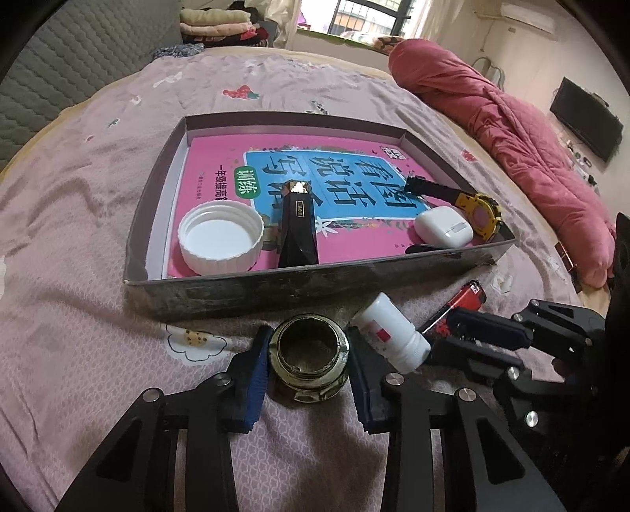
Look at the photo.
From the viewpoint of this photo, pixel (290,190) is 6.1 inches away.
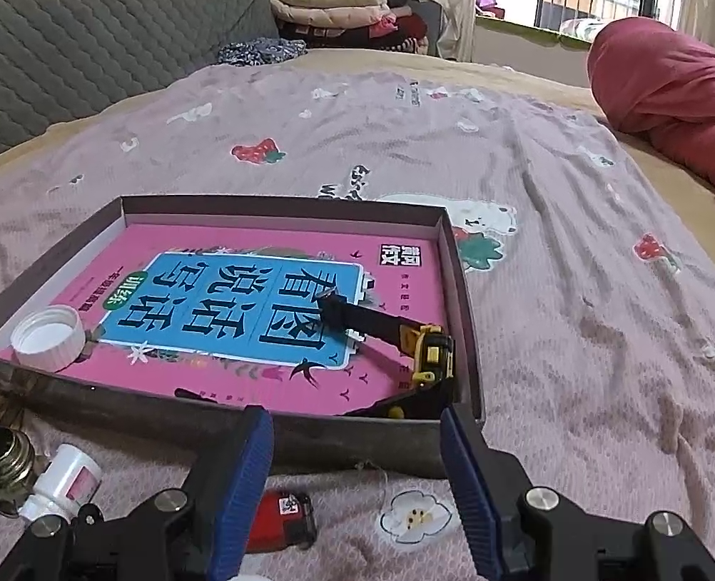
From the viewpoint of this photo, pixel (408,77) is 40.6 inches away.
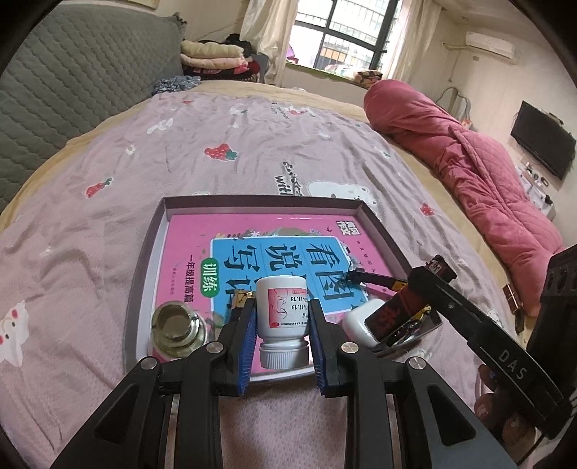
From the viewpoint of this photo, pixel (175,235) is 9.9 inches away.
